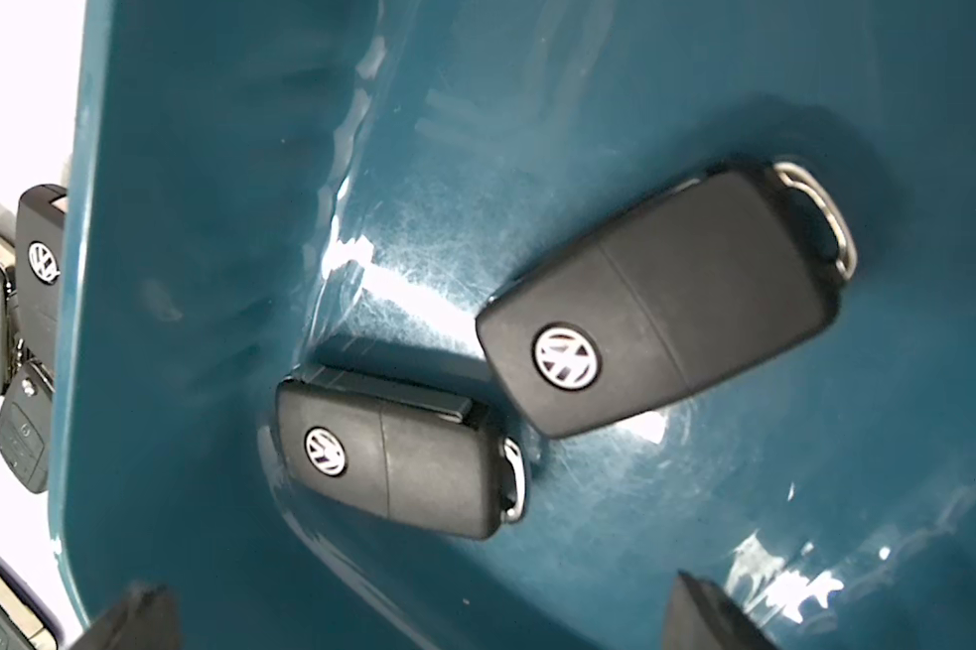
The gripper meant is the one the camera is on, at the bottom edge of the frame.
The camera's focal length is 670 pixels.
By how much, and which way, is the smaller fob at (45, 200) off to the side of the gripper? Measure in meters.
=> Roughly 0.118 m to the left for the smaller fob at (45, 200).
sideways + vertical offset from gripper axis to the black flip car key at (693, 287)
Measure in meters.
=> The sideways and vertical offset from the gripper's axis to the black flip car key at (693, 287) is 0.048 m to the right and 0.029 m up.
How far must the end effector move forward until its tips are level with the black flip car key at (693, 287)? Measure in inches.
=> Roughly 1.5 in.
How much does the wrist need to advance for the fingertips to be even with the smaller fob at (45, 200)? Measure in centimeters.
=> The smaller fob at (45, 200) is 13.1 cm ahead.
